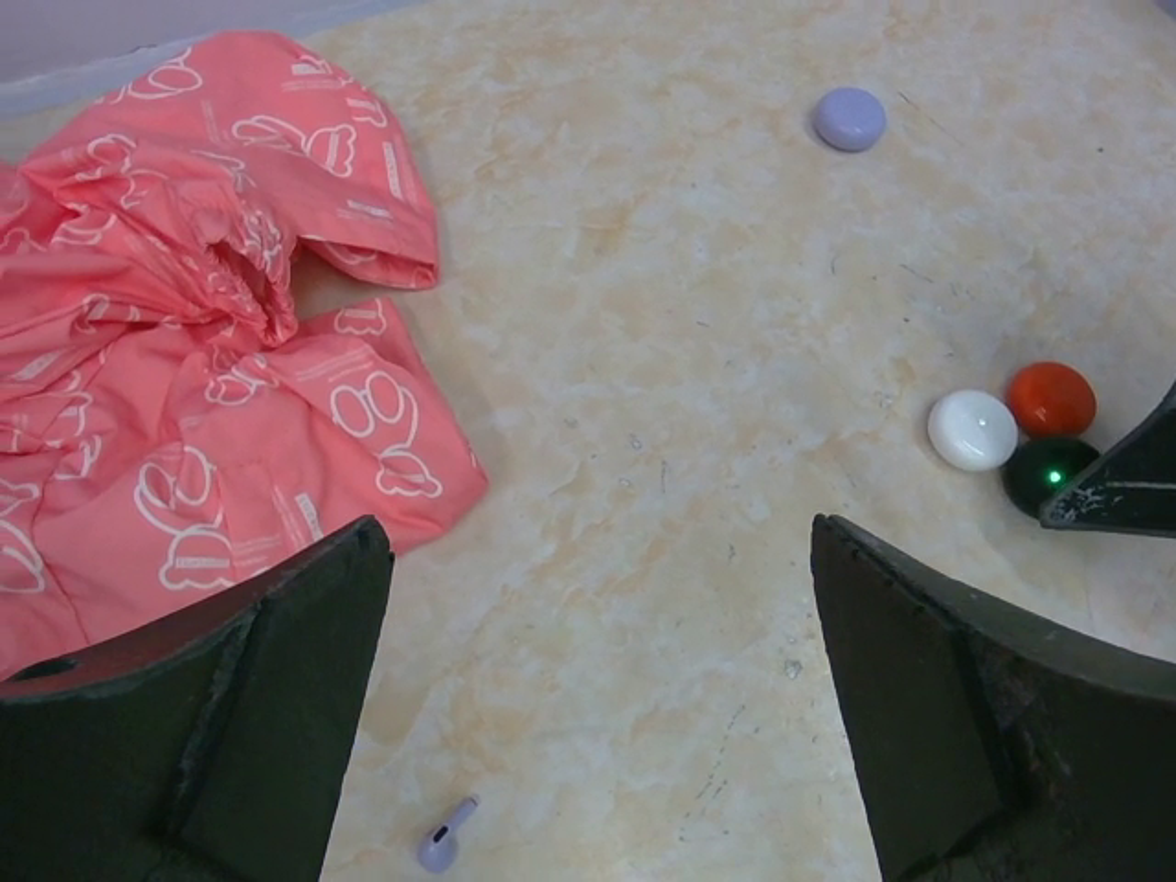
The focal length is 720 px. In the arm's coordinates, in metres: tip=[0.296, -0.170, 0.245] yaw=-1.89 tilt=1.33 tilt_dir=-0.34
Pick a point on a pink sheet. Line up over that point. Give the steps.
Pink sheet: at (190, 436)
Where the gripper would land: (580, 687)
Gap right in the picture ≈ -0.171 m
Gap up in the picture ≈ 0.089 m
Picture right, in the arm's axes = (cos(yaw), sin(yaw)) = (cos(-1.89), sin(-1.89)) = (-0.314, -0.949)
Picture up, in the arm's axes = (-sin(yaw), cos(yaw)) = (0.949, -0.314)
Move = gap right × picture right + gap up × picture up = -0.171 × (-0.314, -0.949) + 0.089 × (0.949, -0.314) = (0.138, 0.134) m
New position = tip + move = (0.296, -0.170) + (0.138, 0.134) = (0.434, -0.036) m
Distance to move = √(0.138² + 0.134²) = 0.192 m
Lined up already (within 0.02 m)? 0.192 ≥ 0.02, so no
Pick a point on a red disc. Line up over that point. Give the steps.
Red disc: at (1051, 395)
Where the gripper would land: (580, 687)
Gap right in the picture ≈ 0.272 m
Gap up in the picture ≈ 0.161 m
Picture right, in the arm's axes = (cos(yaw), sin(yaw)) = (cos(-1.89), sin(-1.89)) = (-0.314, -0.949)
Picture up, in the arm's axes = (-sin(yaw), cos(yaw)) = (0.949, -0.314)
Move = gap right × picture right + gap up × picture up = 0.272 × (-0.314, -0.949) + 0.161 × (0.949, -0.314) = (0.067, -0.309) m
New position = tip + move = (0.296, -0.170) + (0.067, -0.309) = (0.363, -0.479) m
Distance to move = √(0.067² + (-0.309)²) = 0.316 m
Lined up already (within 0.02 m)? 0.316 ≥ 0.02, so no
